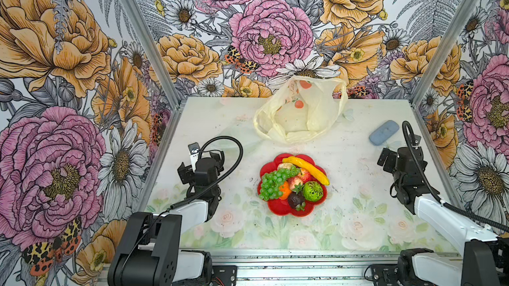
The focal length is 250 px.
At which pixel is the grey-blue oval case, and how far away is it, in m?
(381, 134), 1.068 m
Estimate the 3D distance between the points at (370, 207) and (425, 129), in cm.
54.0
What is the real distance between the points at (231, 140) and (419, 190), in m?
0.537
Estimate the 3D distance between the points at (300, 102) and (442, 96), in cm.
61.9
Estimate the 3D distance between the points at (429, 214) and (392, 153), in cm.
25.4
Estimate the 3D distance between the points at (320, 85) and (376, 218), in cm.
56.1
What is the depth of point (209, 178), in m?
0.712
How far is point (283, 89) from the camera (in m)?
1.033
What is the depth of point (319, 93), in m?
1.103
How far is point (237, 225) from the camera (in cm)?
86.2
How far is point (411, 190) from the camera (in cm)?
64.0
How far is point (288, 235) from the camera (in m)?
0.841
